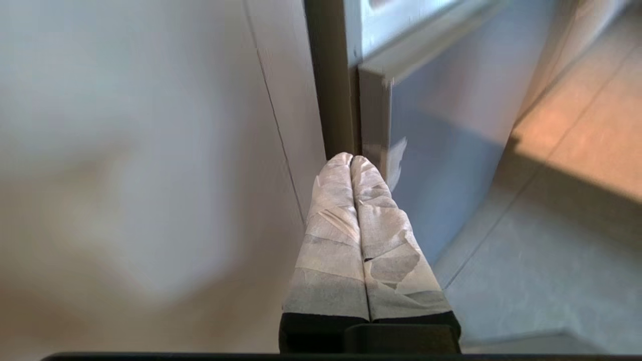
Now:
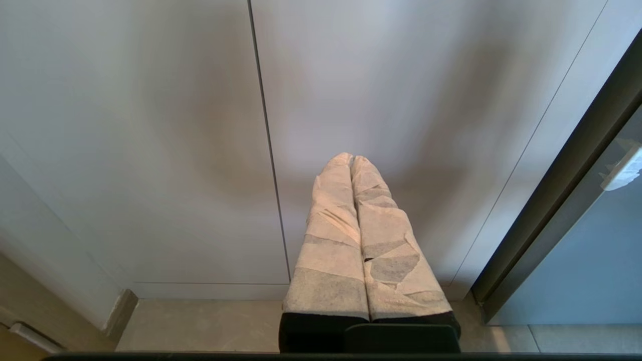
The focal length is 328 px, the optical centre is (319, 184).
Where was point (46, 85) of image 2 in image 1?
out of view
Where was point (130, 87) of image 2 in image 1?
out of view
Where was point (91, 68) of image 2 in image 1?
out of view
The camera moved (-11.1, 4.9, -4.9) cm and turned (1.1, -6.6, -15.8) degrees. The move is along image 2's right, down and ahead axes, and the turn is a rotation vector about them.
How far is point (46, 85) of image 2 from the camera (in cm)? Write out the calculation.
Same point in image 1: out of view, so can't triangulate
Estimated depth ~ 46.6 cm
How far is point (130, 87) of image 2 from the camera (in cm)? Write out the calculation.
Same point in image 1: out of view, so can't triangulate
Estimated depth ~ 47.2 cm
